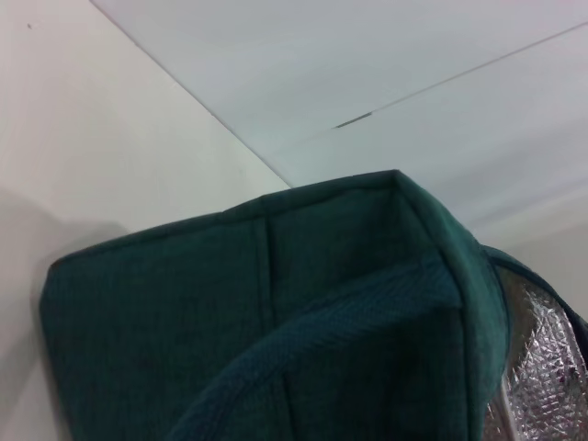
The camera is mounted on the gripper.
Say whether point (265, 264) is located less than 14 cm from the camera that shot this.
No.
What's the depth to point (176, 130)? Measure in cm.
47.6 cm.
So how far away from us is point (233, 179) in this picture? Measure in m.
0.573 m.
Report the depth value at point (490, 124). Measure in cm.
73.4 cm.
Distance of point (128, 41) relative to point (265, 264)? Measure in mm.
292 mm.
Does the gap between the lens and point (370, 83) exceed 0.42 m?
Yes.
